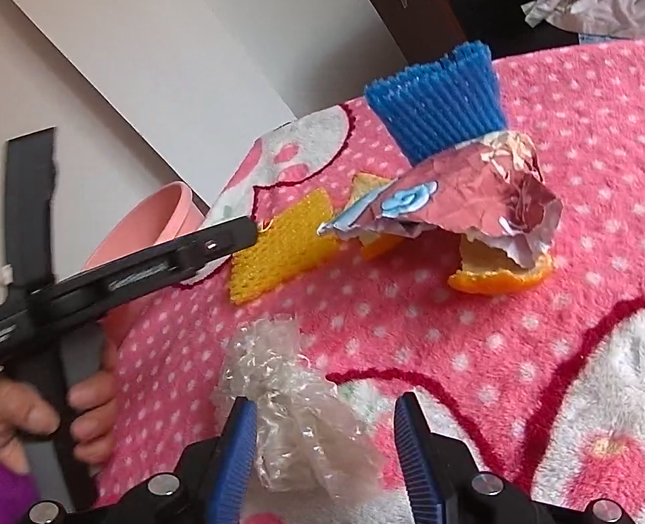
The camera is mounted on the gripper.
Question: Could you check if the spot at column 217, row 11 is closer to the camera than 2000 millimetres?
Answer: Yes.

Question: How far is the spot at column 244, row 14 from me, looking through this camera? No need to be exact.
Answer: 960 millimetres.

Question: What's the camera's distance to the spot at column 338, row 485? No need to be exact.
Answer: 133 millimetres.

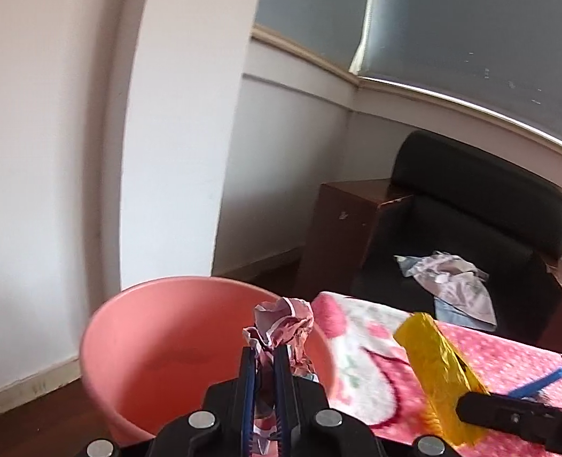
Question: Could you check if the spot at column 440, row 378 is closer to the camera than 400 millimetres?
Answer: Yes.

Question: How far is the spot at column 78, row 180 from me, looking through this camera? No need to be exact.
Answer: 591 millimetres.

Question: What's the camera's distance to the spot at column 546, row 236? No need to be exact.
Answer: 979 millimetres.

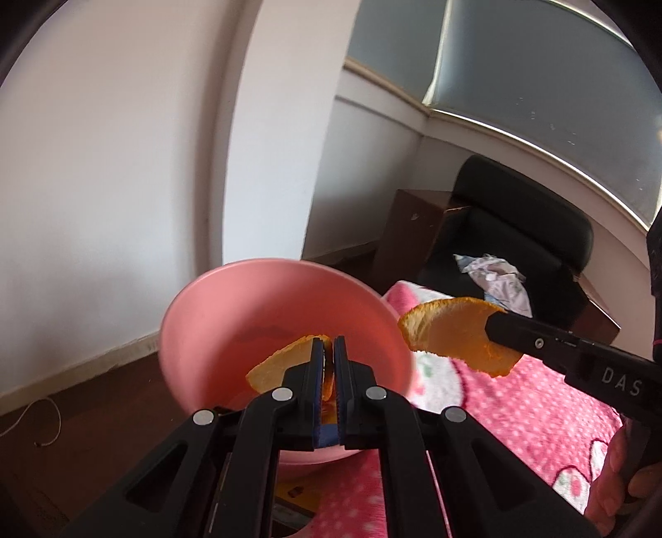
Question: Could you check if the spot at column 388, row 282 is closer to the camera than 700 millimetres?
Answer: No.

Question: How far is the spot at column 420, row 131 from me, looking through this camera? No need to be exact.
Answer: 1261 millimetres.

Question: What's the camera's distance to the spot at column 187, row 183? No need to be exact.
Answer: 525 millimetres.

